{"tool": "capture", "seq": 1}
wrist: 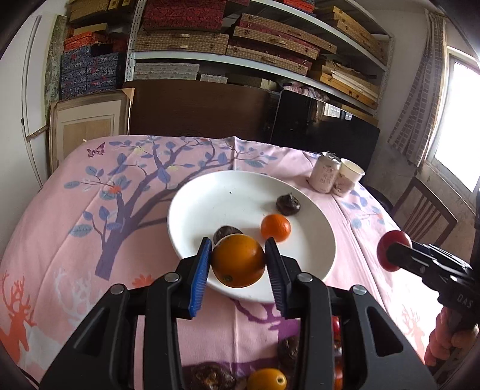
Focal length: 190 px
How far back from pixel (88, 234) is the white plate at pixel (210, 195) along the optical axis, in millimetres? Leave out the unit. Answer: 118
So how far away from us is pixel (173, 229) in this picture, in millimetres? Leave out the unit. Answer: 216
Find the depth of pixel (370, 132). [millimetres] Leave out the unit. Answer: 1125
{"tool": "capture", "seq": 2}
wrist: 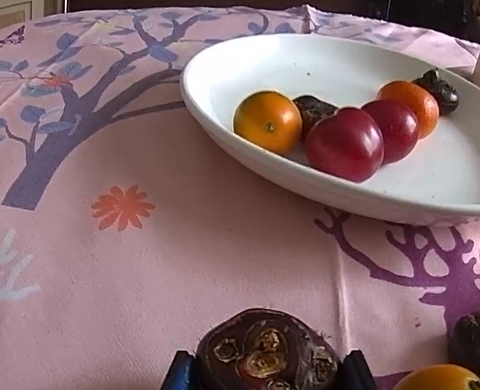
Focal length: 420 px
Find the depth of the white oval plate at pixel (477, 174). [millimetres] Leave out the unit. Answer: 254
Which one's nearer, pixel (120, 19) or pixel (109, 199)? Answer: pixel (109, 199)
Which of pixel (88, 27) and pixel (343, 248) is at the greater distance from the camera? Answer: pixel (88, 27)
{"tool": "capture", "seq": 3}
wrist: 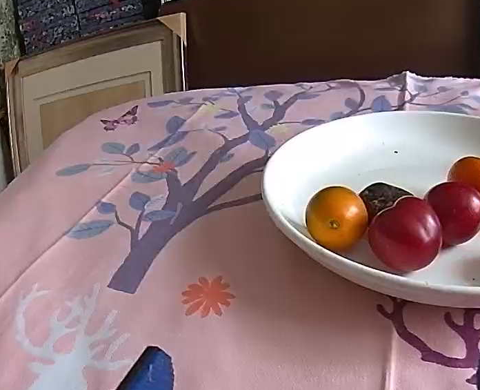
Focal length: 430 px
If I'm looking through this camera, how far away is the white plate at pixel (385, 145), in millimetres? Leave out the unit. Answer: 374
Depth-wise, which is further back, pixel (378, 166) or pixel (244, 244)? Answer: pixel (378, 166)
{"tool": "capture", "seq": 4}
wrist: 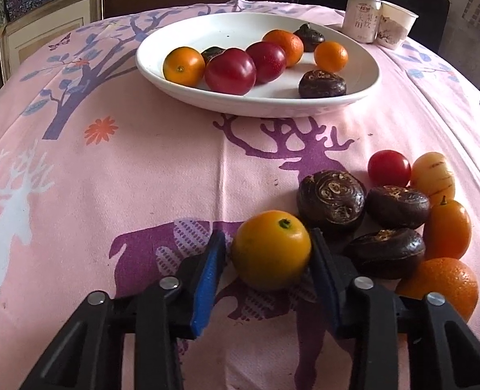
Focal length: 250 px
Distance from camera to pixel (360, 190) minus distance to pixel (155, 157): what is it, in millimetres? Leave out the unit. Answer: -39
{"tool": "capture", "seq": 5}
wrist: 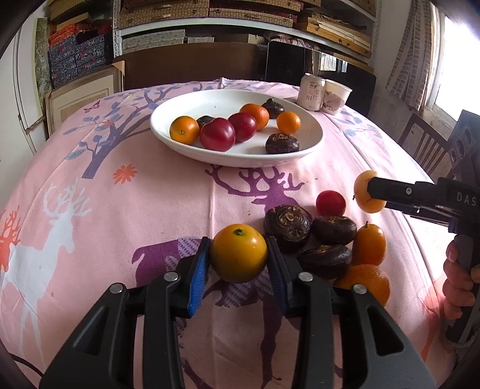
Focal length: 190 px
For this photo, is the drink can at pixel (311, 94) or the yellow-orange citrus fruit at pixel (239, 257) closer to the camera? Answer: yellow-orange citrus fruit
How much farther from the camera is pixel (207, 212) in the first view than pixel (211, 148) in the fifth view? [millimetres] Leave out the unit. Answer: 97
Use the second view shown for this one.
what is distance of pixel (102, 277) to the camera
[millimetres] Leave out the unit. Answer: 171
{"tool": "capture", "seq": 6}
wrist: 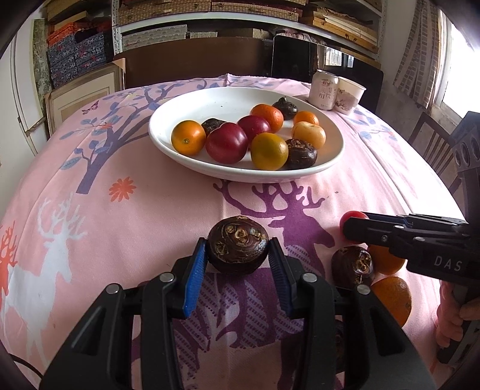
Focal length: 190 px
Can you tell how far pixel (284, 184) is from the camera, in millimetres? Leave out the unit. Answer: 185
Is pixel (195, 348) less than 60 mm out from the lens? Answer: No.
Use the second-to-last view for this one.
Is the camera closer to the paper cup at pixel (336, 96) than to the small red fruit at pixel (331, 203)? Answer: No.
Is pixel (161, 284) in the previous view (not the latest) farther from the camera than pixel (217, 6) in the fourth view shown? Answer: No.
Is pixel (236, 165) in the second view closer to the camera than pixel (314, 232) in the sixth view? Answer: No.
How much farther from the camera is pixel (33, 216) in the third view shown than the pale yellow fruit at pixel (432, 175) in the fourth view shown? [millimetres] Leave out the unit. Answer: 249
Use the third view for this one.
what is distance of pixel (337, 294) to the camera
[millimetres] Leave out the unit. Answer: 230
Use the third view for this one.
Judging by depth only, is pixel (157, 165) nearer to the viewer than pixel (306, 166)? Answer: No.
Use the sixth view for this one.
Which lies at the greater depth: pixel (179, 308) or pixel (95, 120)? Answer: pixel (95, 120)
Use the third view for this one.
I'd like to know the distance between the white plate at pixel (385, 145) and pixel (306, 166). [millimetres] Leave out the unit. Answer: 96
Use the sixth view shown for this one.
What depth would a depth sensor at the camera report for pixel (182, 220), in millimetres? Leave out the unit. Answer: 150
